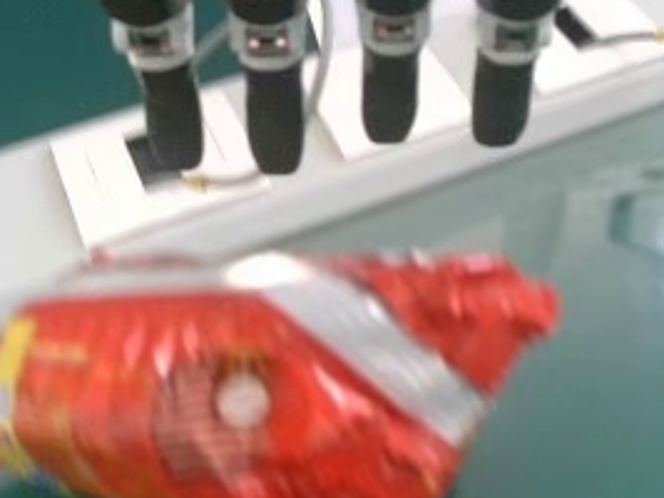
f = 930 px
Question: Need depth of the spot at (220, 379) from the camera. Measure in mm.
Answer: 145 mm

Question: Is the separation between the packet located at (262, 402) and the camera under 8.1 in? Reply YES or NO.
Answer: YES

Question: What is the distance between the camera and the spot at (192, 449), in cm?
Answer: 14.5 cm

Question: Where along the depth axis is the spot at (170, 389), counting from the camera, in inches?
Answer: 6.0 in

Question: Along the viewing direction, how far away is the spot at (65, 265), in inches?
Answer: 18.9 in

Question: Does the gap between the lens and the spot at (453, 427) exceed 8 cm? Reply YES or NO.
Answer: YES

